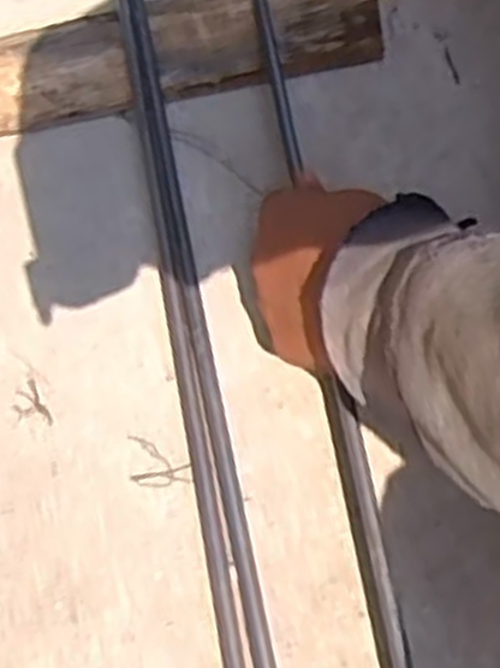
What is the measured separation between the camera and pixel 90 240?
0.53m

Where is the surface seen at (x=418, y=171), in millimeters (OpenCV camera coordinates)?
(99, -95, 548)

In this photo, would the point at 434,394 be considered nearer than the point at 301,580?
Yes

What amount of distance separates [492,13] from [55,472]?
1.196ft

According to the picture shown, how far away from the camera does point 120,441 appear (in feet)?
1.59

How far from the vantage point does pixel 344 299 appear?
365mm

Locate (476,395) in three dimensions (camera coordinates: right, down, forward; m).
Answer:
(0.065, 0.017, 0.276)

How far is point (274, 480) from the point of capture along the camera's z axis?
47.5cm

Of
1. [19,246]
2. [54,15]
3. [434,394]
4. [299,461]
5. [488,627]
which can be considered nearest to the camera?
[434,394]

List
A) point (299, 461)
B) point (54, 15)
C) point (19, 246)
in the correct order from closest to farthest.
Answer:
point (299, 461) → point (19, 246) → point (54, 15)

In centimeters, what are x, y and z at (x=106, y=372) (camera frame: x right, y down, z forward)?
(-7.2, 1.8, 50.0)

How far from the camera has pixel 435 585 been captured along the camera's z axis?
444 millimetres

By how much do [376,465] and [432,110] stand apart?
0.718 ft

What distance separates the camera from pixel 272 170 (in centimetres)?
52.8

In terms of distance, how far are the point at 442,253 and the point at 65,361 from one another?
0.25 meters

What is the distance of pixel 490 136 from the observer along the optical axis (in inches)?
21.67

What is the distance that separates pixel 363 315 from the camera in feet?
1.16

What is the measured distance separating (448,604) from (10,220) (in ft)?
0.99

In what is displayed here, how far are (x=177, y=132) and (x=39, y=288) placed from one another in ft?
0.39

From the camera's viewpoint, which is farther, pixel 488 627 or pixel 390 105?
pixel 390 105

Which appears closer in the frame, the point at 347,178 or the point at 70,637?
the point at 70,637

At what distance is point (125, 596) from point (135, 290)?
14.9cm

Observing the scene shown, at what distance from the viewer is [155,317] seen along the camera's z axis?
50.7 cm
